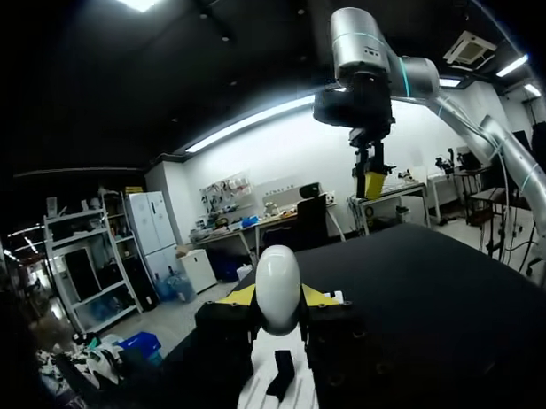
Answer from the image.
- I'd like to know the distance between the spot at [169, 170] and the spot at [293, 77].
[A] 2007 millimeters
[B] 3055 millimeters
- B
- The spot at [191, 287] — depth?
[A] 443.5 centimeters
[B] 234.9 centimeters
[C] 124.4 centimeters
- B
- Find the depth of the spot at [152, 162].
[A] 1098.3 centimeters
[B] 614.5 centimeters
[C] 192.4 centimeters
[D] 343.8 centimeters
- D
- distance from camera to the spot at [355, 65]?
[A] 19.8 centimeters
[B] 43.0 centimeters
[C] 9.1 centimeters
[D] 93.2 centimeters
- A
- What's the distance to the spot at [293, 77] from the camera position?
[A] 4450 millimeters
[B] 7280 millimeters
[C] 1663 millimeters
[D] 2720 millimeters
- D
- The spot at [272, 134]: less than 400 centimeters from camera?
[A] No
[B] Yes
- B
